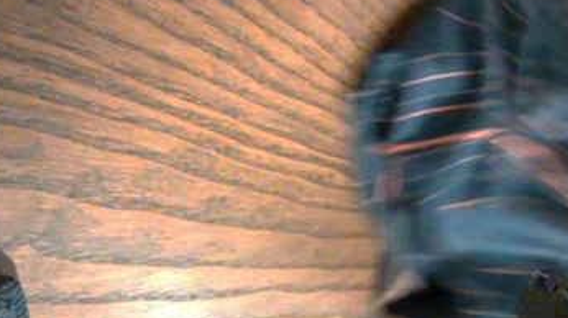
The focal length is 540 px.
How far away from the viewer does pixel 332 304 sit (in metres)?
0.25

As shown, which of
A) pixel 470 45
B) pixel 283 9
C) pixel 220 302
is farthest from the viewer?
pixel 470 45

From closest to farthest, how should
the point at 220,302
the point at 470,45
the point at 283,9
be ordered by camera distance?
the point at 283,9, the point at 220,302, the point at 470,45

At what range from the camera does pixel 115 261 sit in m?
0.12

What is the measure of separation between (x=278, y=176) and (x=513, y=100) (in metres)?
0.11

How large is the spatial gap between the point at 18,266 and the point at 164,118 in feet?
0.13

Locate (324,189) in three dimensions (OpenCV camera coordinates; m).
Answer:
(0.015, 0.011, 0.198)

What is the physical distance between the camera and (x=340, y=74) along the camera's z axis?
176 millimetres

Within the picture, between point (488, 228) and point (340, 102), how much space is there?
96 millimetres

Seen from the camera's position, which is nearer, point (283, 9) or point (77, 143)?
point (77, 143)

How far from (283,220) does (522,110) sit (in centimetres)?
11.5

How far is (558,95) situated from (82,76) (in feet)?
0.66

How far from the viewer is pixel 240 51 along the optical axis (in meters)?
0.13

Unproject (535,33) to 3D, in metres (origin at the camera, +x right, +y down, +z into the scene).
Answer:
(0.108, -0.054, 0.228)

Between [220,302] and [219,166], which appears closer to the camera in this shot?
[219,166]

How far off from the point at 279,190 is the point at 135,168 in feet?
0.21

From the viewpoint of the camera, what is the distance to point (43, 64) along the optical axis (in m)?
0.09

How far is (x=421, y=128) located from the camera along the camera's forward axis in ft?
0.70

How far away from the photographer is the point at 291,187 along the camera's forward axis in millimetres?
176

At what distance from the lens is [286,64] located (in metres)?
0.15

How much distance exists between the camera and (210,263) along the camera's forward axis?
0.15 metres

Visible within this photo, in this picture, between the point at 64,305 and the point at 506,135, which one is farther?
the point at 506,135

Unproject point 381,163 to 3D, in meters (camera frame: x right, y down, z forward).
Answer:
(0.040, 0.001, 0.222)
